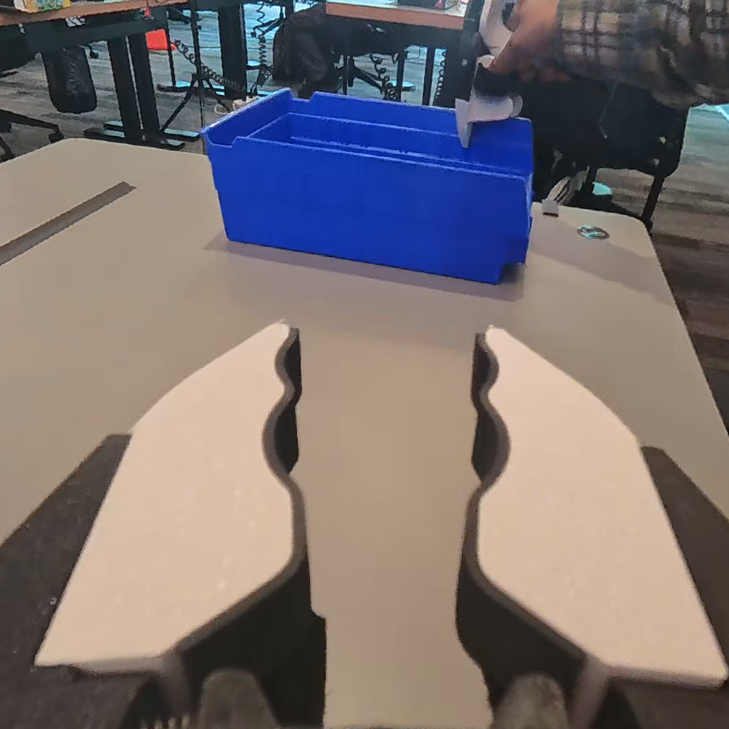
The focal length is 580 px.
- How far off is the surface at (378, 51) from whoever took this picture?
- 182.5 centimetres
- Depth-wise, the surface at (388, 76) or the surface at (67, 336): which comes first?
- the surface at (67, 336)
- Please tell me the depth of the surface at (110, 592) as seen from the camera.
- 6.9 centimetres
